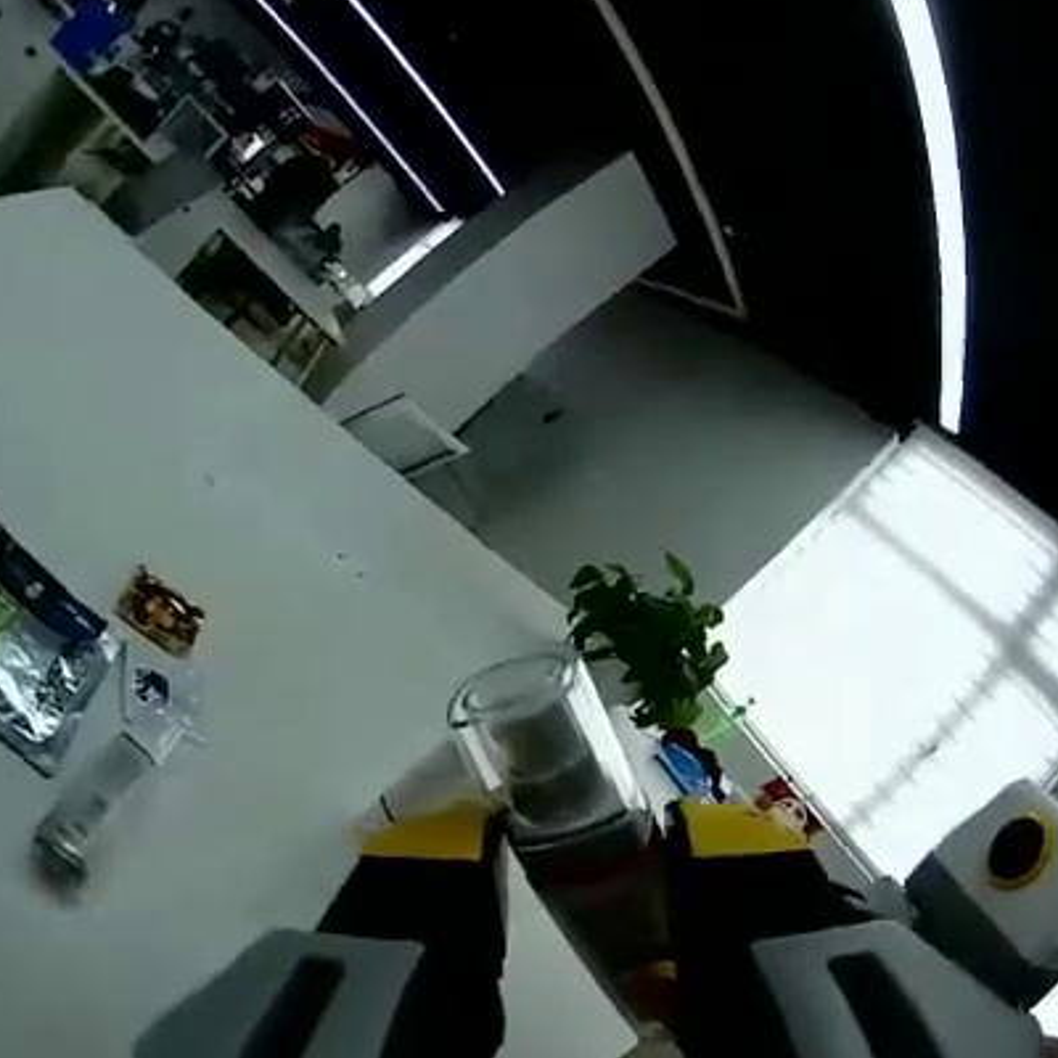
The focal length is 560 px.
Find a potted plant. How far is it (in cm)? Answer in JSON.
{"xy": [654, 636], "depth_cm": 106.3}
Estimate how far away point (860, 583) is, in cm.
247.8
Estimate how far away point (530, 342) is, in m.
3.099
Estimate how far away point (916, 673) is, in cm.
217.4
